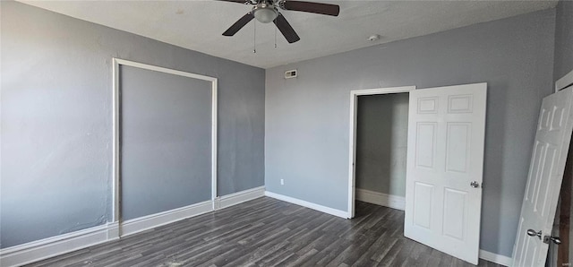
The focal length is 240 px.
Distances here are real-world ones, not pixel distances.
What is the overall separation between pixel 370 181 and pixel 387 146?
0.79 m

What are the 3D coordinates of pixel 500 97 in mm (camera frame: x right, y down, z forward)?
(2371, -403, 2641)

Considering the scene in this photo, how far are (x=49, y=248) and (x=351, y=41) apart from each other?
4.54m

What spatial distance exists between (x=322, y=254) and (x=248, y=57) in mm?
3361

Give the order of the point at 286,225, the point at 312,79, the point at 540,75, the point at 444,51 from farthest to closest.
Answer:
the point at 312,79 → the point at 286,225 → the point at 444,51 → the point at 540,75

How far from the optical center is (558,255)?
68.9 inches

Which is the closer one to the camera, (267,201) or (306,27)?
(306,27)

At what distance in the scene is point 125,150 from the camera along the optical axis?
3.23m

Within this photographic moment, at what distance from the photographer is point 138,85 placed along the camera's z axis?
10.9 feet

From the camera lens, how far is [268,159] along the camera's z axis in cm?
514

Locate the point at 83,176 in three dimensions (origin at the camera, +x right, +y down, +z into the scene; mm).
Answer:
(-2475, 530, 2902)

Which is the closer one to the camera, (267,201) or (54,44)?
(54,44)

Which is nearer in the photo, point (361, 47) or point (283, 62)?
point (361, 47)

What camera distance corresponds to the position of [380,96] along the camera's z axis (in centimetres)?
466

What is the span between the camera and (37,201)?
261 centimetres

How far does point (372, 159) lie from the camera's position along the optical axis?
15.8ft

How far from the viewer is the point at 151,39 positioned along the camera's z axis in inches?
135

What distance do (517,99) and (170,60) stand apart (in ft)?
14.6

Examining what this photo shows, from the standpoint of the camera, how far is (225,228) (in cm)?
354

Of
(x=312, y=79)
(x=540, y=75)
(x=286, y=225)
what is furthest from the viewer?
(x=312, y=79)

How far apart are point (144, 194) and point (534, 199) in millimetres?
4419

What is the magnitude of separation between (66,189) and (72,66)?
145 centimetres

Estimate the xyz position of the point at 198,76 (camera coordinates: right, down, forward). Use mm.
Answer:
(-1476, -952, 3980)
